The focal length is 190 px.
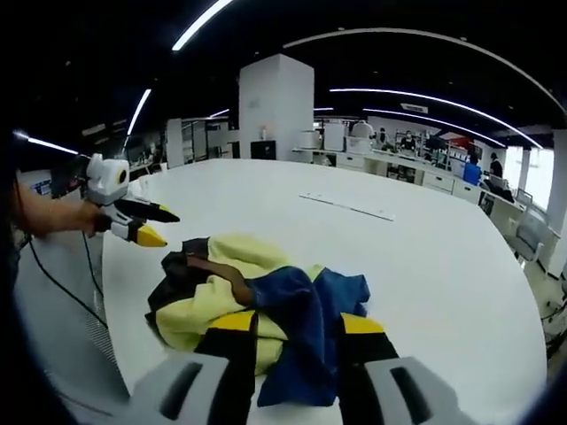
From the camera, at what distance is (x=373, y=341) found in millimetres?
71

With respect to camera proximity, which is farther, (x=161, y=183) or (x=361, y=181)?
(x=161, y=183)

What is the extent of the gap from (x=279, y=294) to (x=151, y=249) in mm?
316

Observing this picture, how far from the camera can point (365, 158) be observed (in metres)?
2.133

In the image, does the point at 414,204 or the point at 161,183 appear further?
the point at 161,183

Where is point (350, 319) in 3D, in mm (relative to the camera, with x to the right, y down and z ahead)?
(32, 51, 91)

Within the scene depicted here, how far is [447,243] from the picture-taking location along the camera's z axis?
318mm

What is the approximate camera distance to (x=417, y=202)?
1.784 ft

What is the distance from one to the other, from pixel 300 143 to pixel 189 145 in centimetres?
429.1

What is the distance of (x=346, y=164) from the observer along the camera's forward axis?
2.265m

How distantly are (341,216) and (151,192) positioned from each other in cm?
89.2

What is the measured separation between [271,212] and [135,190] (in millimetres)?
906

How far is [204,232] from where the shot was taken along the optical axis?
0.377m

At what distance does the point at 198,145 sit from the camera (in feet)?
16.466

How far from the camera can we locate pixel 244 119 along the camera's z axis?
115.07 inches

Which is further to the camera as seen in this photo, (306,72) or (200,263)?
(306,72)

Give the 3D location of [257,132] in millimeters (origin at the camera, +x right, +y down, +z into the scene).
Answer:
(-601, -1609, 2839)

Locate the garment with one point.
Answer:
[252, 306]

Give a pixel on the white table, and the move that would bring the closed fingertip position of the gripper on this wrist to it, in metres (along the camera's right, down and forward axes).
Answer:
[416,257], offset (0.217, 0.000, 0.161)
